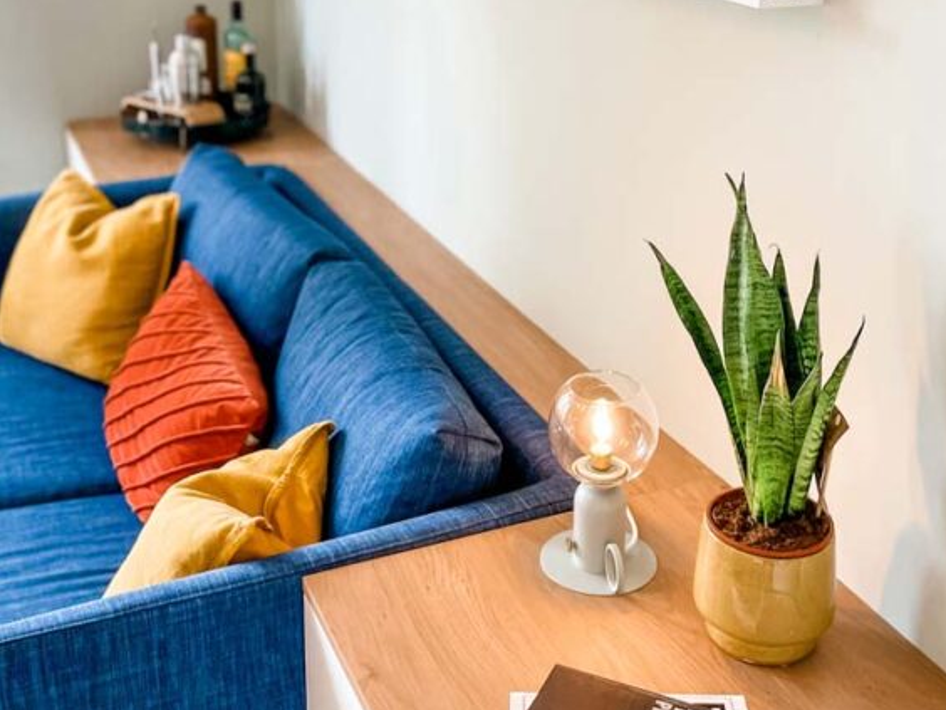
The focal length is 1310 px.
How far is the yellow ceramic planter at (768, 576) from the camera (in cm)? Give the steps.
Edges: (740, 489), (741, 662)
Physical span: about 19.3 cm
Apparent span = sqrt((741 - 740)^2 + (662 - 489)^2) = 173 px
Distance = focal length * physical span / apparent span = 1310 * 19.3 / 173 = 146.1 cm
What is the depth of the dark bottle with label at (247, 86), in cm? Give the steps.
Edges: (247, 47), (251, 126)
Physical span: about 21.7 cm
Apparent span = sqrt((251 - 247)^2 + (126 - 47)^2) = 79 px
Distance = focal length * physical span / apparent span = 1310 * 21.7 / 79 = 359.8 cm
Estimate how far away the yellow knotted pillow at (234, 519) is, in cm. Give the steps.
Edges: (108, 585), (327, 492)
Physical span: about 32.8 cm
Apparent span = sqrt((327 - 108)^2 + (585 - 492)^2) = 238 px
Distance = focal length * physical span / apparent span = 1310 * 32.8 / 238 = 180.5 cm
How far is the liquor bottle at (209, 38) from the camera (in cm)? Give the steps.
Edges: (189, 14), (218, 90)
Physical span: about 23.1 cm
Apparent span = sqrt((218 - 189)^2 + (90 - 14)^2) = 81 px
Distance = focal length * physical span / apparent span = 1310 * 23.1 / 81 = 373.6 cm
